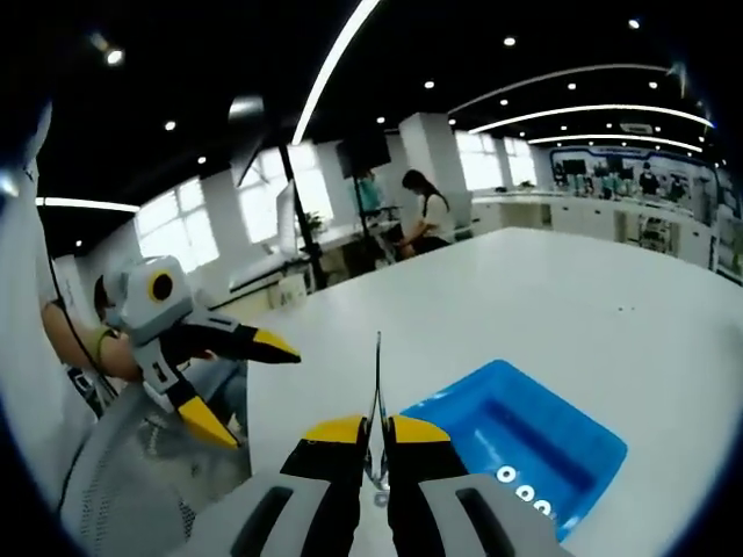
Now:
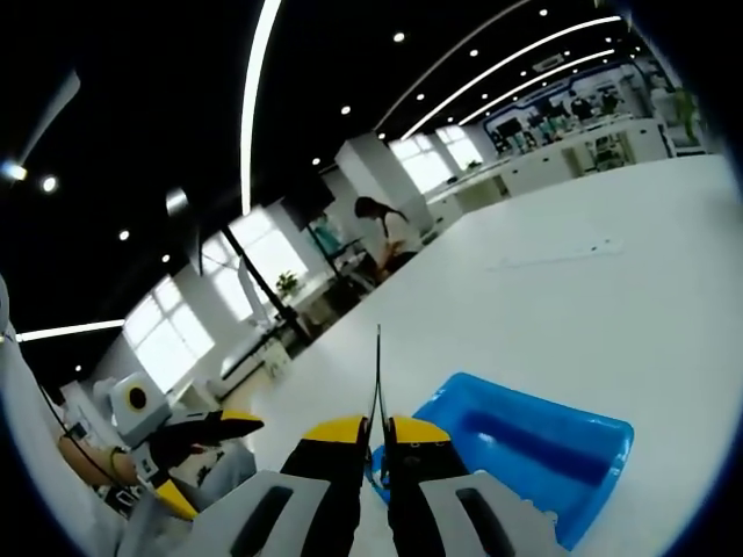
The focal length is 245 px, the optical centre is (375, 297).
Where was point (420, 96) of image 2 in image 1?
[504, 102]
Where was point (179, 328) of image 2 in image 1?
[190, 231]
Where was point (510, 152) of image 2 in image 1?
[565, 188]
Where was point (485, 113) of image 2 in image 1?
[557, 143]
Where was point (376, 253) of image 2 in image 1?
[407, 227]
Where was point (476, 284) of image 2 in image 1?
[509, 293]
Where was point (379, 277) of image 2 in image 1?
[401, 250]
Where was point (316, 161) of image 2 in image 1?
[381, 120]
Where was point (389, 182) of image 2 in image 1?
[442, 167]
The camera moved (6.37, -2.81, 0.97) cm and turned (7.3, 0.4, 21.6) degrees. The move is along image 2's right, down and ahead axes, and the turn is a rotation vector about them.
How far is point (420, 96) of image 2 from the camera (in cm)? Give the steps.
Match in image 1: (504, 102)
Lens distortion: too large to triangulate
Estimated depth ≈ 328.7 cm
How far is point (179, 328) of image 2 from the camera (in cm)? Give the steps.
Match in image 1: (190, 231)
Lens distortion: too large to triangulate
Estimated depth ≈ 327.2 cm
